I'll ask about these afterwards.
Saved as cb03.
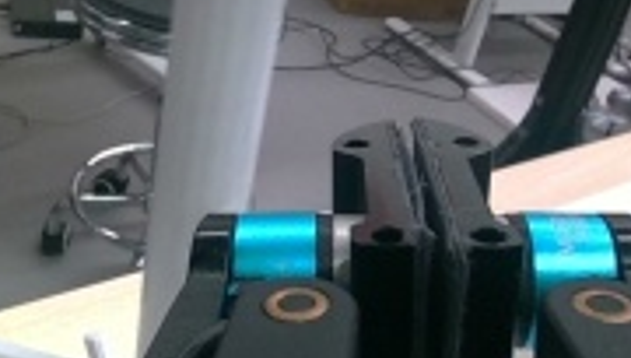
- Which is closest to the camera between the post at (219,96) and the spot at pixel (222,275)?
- The spot at pixel (222,275).
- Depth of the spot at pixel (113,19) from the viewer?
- Around 1047 millimetres.
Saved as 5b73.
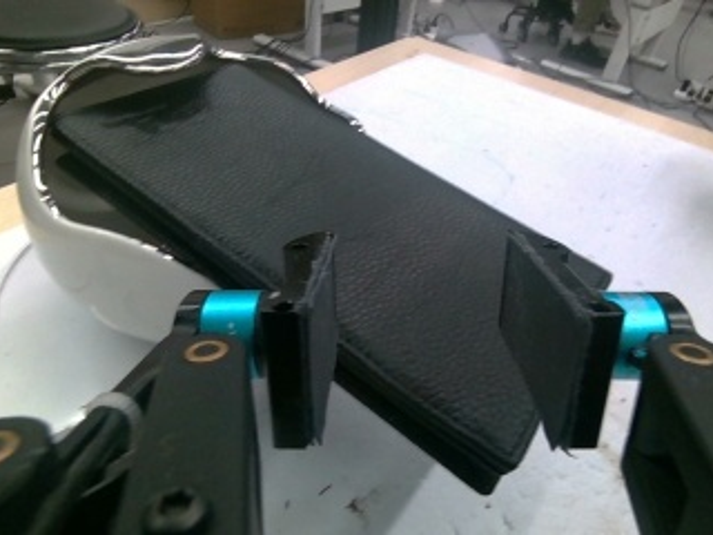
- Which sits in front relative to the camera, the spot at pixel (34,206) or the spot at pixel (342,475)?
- The spot at pixel (34,206).
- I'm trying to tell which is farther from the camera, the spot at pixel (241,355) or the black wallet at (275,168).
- The black wallet at (275,168).
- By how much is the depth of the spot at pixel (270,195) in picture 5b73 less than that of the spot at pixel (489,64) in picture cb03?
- 2399 millimetres.
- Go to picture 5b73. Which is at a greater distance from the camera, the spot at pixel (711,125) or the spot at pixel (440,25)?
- The spot at pixel (440,25).
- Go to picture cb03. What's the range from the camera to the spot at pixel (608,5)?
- Around 1408 millimetres.
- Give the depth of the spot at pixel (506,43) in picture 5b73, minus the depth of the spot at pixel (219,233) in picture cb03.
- 2770 millimetres.
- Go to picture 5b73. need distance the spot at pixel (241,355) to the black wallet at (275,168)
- Around 119 millimetres.
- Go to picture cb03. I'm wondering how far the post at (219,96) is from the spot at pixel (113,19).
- Around 964 millimetres.
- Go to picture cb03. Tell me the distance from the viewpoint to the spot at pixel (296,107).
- Around 2068 millimetres.
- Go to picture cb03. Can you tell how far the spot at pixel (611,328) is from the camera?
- Around 70 millimetres.
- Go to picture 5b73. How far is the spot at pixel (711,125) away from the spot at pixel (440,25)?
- Around 1570 millimetres.
